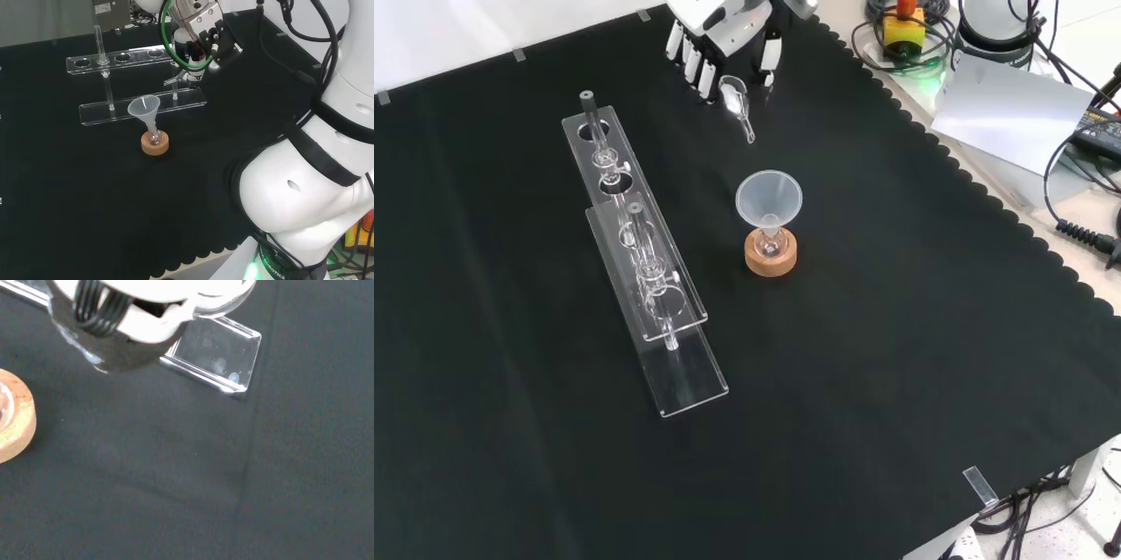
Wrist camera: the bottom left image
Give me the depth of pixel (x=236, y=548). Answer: 32.5 cm
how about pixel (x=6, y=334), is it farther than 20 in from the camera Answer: no
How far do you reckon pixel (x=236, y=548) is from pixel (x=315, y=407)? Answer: 20.3 cm
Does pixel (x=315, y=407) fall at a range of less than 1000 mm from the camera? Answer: yes
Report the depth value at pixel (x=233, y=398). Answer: 40.0 cm
